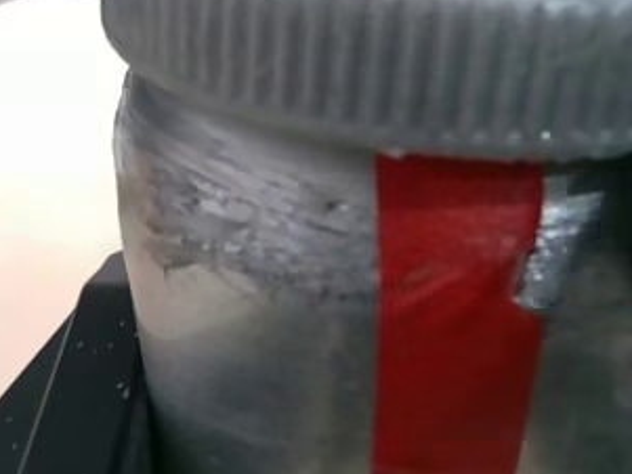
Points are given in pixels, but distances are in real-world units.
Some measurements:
Compute the norm of the vector from point (532, 275) to point (208, 254).
~21 mm
Where along the depth axis is point (145, 462), counting from the camera?
~65 mm
Please give distance of point (114, 351) from point (532, 330).
~33 mm
Compute the depth of point (87, 300) in camera coordinates.
~72 mm
Measure how far point (336, 290) and point (145, 462) are from each other.
~24 mm
From the camera's point of view, is point (532, 330) more than 27 mm away? (Y/N)
Y
What's the camera depth reading for point (532, 275)?
~54 mm
